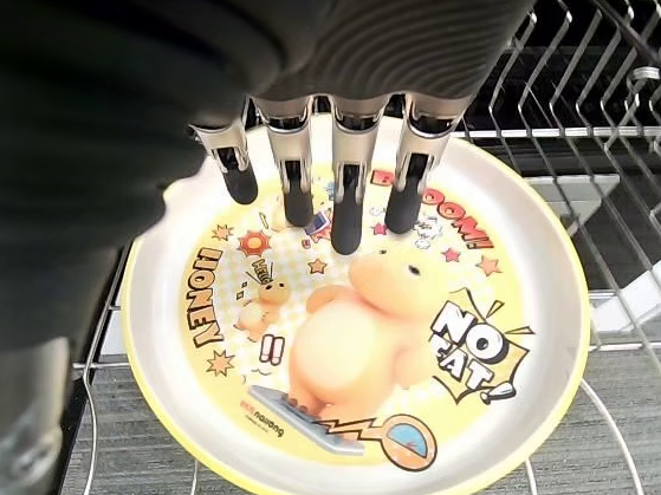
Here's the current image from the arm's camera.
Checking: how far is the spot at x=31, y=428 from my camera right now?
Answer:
~7.6 cm
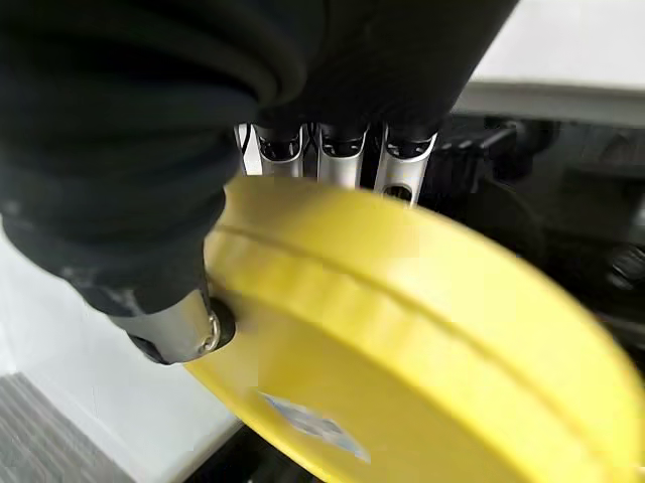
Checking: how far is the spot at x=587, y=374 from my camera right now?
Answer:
~7.9 cm
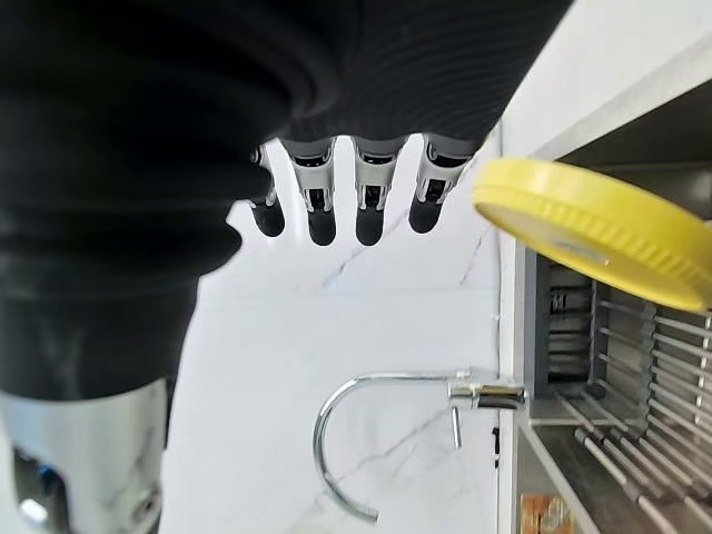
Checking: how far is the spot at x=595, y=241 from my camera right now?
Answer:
~23.6 cm
